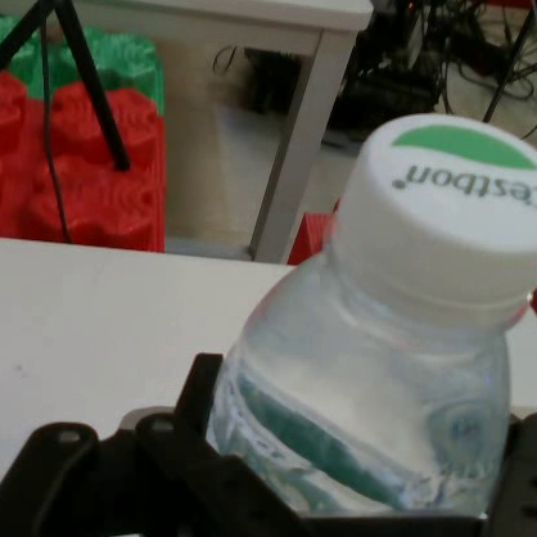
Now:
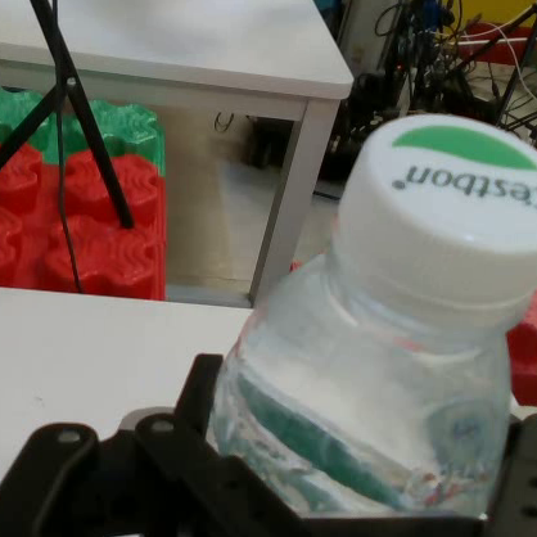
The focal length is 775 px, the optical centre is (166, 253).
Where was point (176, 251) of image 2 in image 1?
[172, 199]
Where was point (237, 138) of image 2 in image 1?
[236, 81]
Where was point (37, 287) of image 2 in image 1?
[21, 236]
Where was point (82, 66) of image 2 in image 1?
out of view
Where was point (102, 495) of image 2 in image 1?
moved
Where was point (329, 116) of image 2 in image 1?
[344, 50]
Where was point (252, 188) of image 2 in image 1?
[252, 134]
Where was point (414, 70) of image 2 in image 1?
[427, 7]
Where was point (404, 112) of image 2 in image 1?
[415, 54]
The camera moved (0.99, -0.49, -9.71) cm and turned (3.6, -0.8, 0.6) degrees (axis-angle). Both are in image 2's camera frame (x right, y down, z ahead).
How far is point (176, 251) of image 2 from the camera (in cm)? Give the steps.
In image 1: (172, 199)
Lens distortion: small
Corrected for the turn = (172, 199) rotated by (-3.6, 0.8, -0.6) degrees = (182, 248)
Shift in x = 182 - 176 = 6 px, too small to triangulate
Depth by eye ≈ 170.9 cm
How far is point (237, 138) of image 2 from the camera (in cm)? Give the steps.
In image 1: (236, 81)
Lens distortion: small
Corrected for the turn = (236, 81) rotated by (-3.6, 0.8, -0.6) degrees = (244, 130)
Shift in y = 130 - 138 = -8 px, too small to triangulate
Depth by eye ≈ 216.8 cm
